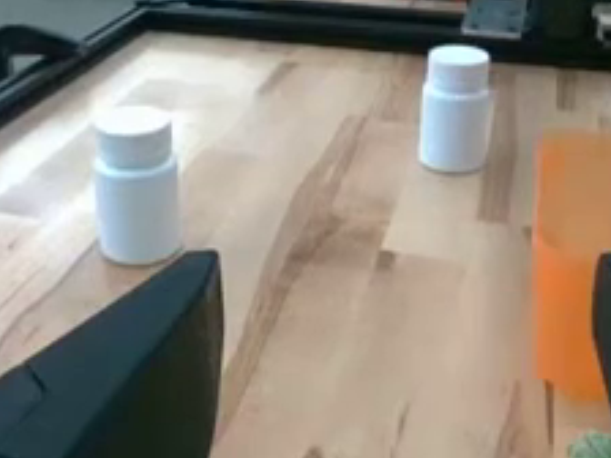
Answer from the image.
Say the depth of pixel (530,404).
34.4cm
Say the depth of pixel (530,74).
65.7cm
Say the depth of pixel (257,423).
32.8cm
